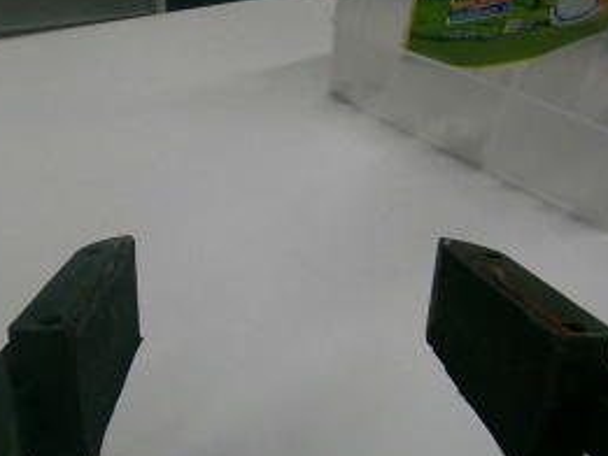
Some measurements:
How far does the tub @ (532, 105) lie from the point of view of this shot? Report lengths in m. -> about 0.288 m
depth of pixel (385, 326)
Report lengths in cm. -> about 21.7 cm
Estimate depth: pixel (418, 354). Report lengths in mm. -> about 209 mm
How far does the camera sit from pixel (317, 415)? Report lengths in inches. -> about 7.1 in
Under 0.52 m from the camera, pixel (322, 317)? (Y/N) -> Y
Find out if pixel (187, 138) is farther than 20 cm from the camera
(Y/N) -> Y
